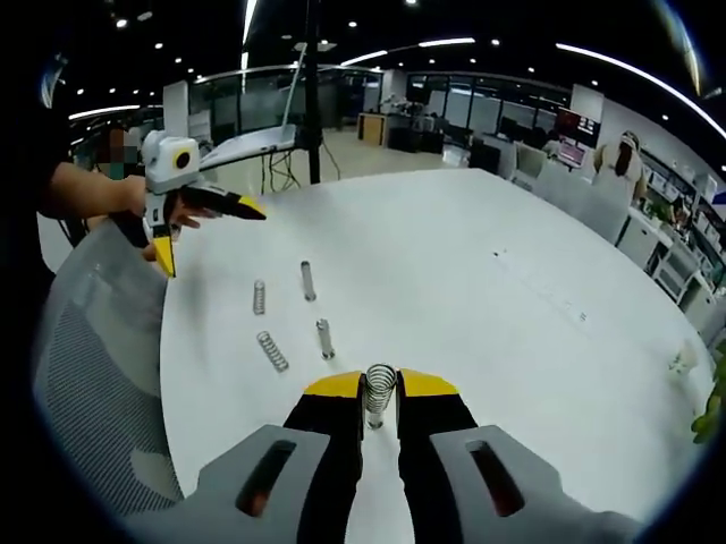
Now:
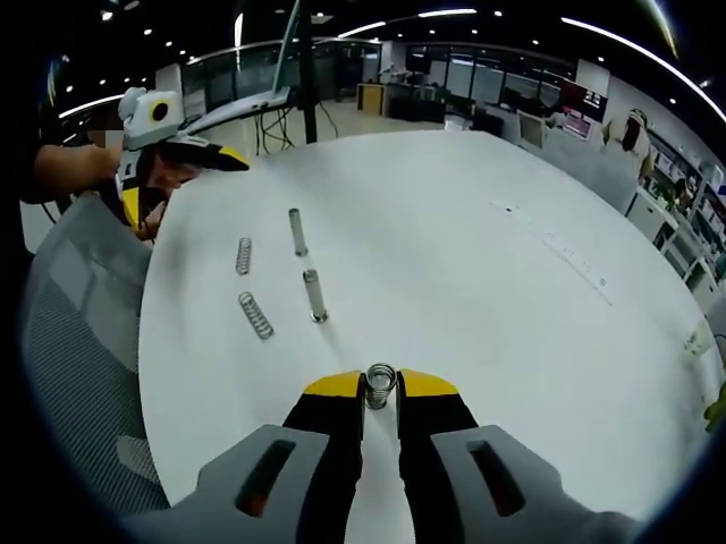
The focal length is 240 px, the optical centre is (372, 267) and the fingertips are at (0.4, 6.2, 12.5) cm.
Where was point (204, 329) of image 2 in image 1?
[226, 361]
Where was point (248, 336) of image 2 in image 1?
[266, 369]
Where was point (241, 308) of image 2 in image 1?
[259, 345]
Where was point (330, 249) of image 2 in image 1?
[336, 291]
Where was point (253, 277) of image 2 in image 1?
[268, 316]
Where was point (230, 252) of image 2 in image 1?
[247, 292]
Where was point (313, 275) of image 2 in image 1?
[324, 324]
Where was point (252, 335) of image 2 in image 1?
[270, 368]
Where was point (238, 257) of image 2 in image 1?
[254, 298]
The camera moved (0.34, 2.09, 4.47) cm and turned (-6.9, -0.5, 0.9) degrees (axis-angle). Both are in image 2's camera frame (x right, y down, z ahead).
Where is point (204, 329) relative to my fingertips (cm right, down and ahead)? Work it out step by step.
In image 1: (226, 361)
Lens distortion: too large to triangulate
Estimated depth ≈ 19.0 cm
Right of the camera ≈ -16.7 cm
Down from the camera ≈ 6.2 cm
From the fingertips = (right, down, depth) − fingertips = (-16.7, 6.2, 19.0) − (0.4, 6.2, 12.5) = (-17.1, 0.0, 6.5) cm
Would the fingertips close on that exact spot? no
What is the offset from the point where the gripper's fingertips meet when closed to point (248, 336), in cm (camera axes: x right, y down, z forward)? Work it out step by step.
In image 1: (266, 369)
Lens distortion: noticeable, but triangulation still works here
Corrected for the turn = (266, 369) rotated by (6.9, 0.5, -0.9) degrees = (274, 338)
Shift in x = 274 − 248 = 26 px
Pixels from centre = 274 − 372 = -98 px
Depth = (focal length × move right − pixels from centre × move ahead) / shift = (240 × 0.34 − (-98) × 4.47) / 26 = (81.6 − (-438.06)) / 26 = 519.66 / 26 = 20.0 cm
Right of the camera ≈ -11.8 cm
Down from the camera ≈ 6.6 cm
From the fingertips = (right, down, depth) − fingertips = (-11.8, 6.6, 20.0) − (0.4, 6.2, 12.5) = (-12.2, 0.4, 7.5) cm
Would the fingertips close on that exact spot? no
